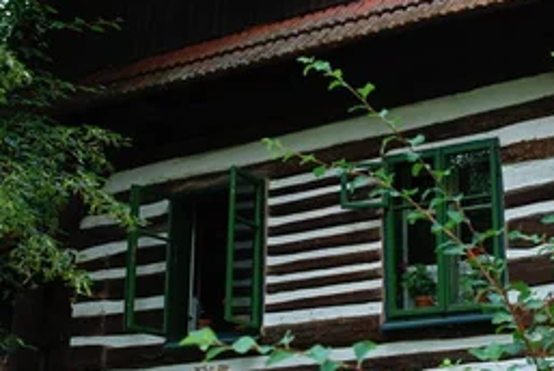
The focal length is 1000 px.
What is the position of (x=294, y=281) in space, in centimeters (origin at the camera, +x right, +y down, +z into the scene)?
(14, 79, 820)

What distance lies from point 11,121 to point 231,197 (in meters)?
1.83

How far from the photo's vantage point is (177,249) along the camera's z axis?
29.6 ft

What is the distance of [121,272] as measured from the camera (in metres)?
9.38

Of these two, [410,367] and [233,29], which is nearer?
[410,367]

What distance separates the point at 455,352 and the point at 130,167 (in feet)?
12.9

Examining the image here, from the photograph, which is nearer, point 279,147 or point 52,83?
point 279,147

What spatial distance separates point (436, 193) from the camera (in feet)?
8.71

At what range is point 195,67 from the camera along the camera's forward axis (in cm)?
866

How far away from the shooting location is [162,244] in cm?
919

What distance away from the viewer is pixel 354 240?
798 cm

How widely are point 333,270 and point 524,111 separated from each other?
1.96 metres

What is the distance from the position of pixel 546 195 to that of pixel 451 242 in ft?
16.1

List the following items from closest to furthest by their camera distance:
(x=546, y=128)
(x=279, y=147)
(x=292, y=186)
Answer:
(x=279, y=147)
(x=546, y=128)
(x=292, y=186)

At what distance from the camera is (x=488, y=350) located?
2.12m

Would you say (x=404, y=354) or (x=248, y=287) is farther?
(x=248, y=287)

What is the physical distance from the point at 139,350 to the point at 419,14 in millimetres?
3904

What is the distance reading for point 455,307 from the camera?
7.11m

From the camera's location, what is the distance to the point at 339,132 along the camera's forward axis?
8.32m

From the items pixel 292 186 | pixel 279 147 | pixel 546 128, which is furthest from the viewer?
pixel 292 186

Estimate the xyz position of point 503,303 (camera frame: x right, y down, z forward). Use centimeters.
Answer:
(54, 28, 236)

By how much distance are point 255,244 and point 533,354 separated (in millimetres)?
6368

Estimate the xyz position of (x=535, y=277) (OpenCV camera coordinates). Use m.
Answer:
(1.84, 0.65, 7.03)
